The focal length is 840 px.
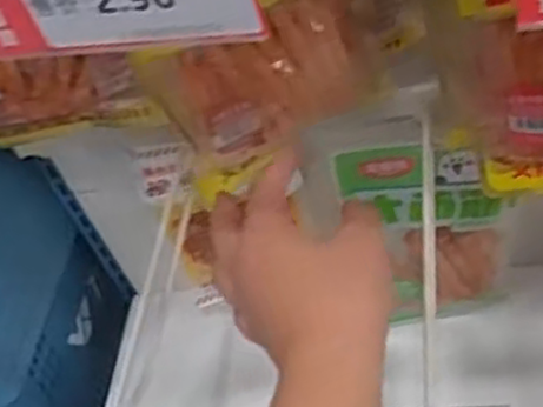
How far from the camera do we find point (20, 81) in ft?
2.160

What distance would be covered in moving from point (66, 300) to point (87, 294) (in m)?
0.053

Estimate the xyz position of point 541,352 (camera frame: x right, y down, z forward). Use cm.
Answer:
(27.1, 15.0, 80.7)

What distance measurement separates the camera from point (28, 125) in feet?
2.295

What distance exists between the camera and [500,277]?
2.774 feet

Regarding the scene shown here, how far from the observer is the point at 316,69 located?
0.575m

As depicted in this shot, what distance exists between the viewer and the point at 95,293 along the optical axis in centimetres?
103.4

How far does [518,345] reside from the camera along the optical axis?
80.9cm

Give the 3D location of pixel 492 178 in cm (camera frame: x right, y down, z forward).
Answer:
(15.4, -1.8, 57.1)

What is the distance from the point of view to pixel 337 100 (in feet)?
1.972

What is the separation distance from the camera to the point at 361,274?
1.352ft

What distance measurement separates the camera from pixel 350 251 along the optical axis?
42.2cm

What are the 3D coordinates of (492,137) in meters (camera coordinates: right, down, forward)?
(0.147, -0.045, 0.546)
